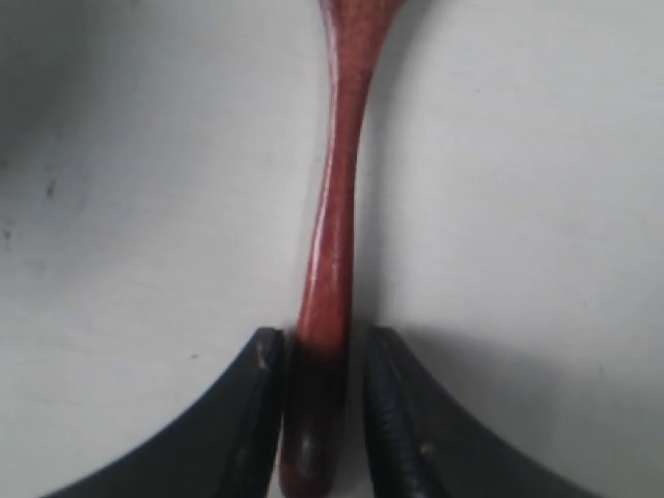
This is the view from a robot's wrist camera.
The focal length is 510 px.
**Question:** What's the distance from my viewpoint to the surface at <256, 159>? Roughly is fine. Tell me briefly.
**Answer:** 126 millimeters or so.

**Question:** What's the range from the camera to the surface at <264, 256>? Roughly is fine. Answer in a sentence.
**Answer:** I'd say 127 millimeters.

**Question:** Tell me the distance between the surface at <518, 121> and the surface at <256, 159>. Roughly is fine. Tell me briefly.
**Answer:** 68 millimeters or so.

